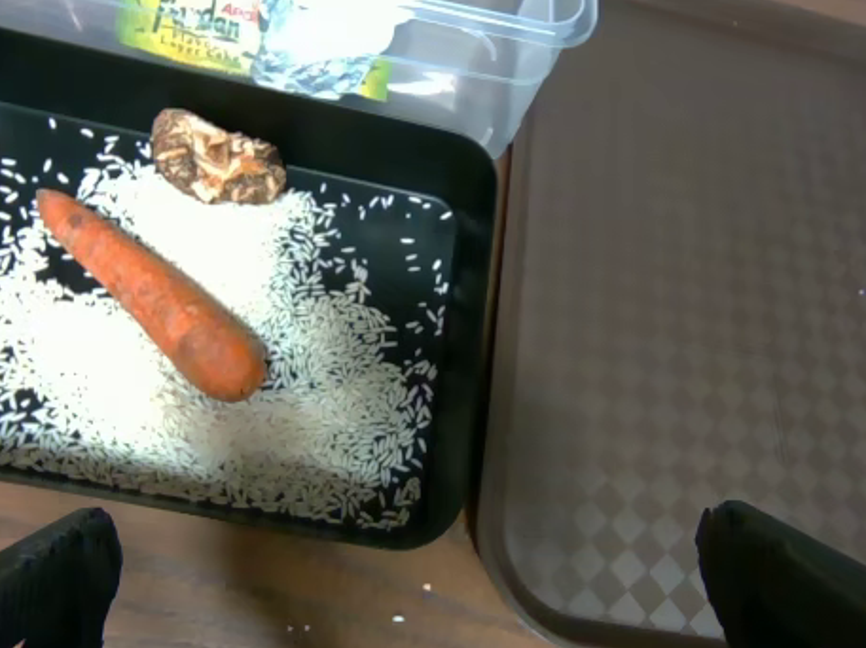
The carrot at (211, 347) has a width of 2.5cm.
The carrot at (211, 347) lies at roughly 23.5cm from the camera.
